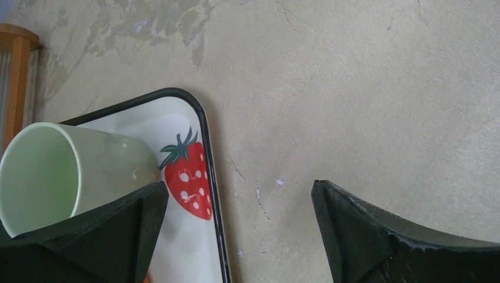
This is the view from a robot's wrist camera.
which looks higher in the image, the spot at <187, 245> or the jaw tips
the jaw tips
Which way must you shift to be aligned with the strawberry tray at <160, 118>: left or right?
left
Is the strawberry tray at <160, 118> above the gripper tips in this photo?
yes
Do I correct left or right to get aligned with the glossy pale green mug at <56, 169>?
left
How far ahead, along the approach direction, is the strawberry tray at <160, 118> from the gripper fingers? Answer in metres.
0.108 m
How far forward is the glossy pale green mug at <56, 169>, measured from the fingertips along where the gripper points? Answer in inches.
2.0 in
